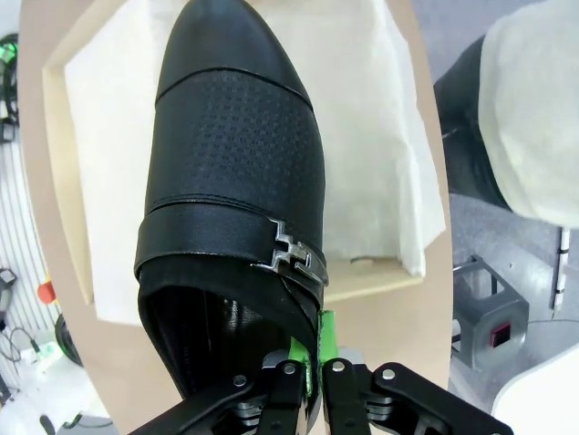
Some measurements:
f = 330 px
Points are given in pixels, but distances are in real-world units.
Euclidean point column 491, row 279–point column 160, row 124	152.3 centimeters.
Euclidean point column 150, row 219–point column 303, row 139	7.5 centimeters.
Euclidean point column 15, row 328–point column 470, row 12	206.1 centimeters.
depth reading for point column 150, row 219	11.6 centimeters.
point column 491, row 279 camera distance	127.3 centimeters.
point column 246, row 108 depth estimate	13.2 centimeters.
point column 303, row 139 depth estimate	14.7 centimeters.
